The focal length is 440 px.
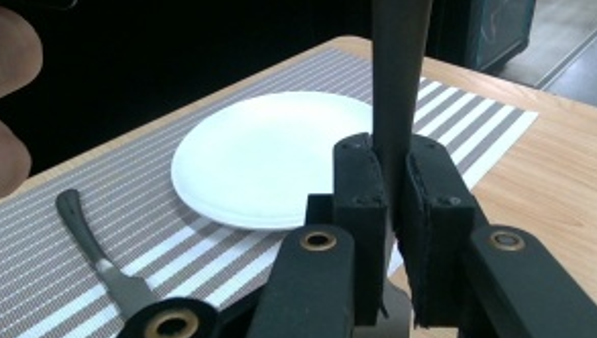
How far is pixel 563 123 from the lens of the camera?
0.412 m

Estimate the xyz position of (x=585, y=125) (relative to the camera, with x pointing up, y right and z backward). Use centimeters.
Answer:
(4.3, 28.5, -40.6)

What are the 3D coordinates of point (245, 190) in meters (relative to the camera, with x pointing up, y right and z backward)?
(-0.017, -0.043, -0.380)

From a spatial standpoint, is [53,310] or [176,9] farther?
[176,9]

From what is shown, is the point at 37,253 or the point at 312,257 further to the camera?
the point at 37,253

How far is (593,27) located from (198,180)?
2.549 metres

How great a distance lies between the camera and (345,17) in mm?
1566

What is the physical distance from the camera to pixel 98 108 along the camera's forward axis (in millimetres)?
1148

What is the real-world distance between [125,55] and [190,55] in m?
0.181

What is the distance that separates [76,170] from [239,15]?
989 millimetres

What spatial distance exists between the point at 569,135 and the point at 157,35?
1.040m

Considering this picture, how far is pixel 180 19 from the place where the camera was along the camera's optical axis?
1.191m

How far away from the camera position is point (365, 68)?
1.810 feet

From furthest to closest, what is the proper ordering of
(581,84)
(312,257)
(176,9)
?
1. (581,84)
2. (176,9)
3. (312,257)

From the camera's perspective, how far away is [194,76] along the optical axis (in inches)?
51.06

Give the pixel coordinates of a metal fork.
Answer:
(398, 53)

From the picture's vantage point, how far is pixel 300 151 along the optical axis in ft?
1.361

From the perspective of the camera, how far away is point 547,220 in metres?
0.317
